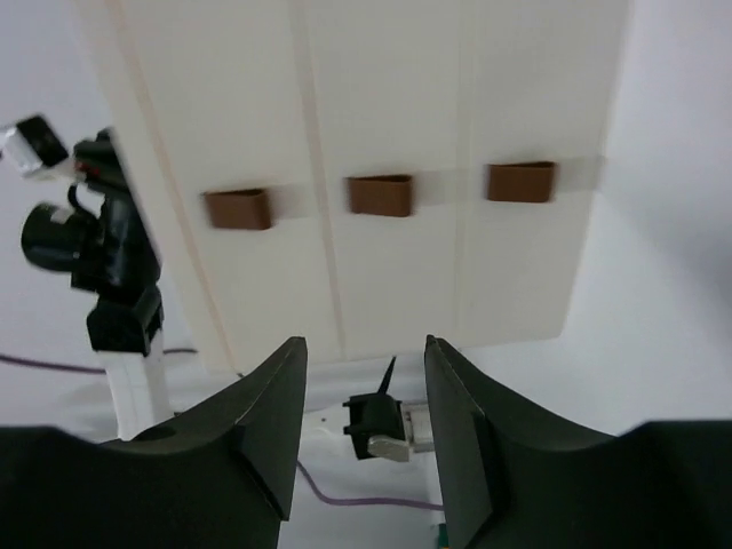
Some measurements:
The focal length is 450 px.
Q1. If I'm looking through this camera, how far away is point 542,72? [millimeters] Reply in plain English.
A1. The depth of point 542,72 is 214 mm.

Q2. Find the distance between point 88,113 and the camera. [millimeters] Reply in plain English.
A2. Along the camera's viewing axis, point 88,113 is 680 mm out.

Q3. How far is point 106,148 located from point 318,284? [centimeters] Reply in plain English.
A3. Straight-line distance, point 106,148 to point 318,284: 24.9 cm.

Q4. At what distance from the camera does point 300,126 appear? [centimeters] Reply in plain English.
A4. Along the camera's viewing axis, point 300,126 is 22.9 cm out.

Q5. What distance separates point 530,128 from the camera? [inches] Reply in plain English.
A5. The distance between the lens and point 530,128 is 9.0 in.

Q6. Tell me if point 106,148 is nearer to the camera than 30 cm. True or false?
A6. False.

